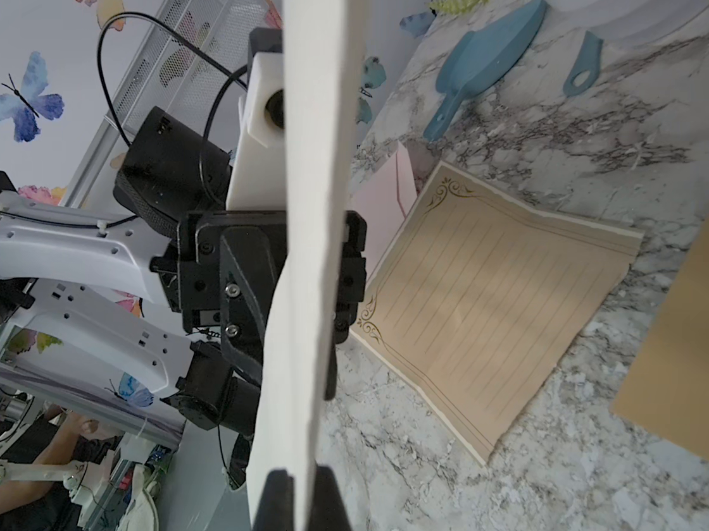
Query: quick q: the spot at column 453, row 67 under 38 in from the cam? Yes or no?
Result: Yes
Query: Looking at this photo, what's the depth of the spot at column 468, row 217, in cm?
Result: The depth is 41.7 cm.
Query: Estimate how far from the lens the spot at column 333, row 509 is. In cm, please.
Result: The depth is 8.1 cm.
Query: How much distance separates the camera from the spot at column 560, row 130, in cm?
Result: 42.6 cm, roughly.
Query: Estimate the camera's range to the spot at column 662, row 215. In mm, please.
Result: Estimated at 317 mm.
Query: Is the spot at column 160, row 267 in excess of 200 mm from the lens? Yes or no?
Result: Yes
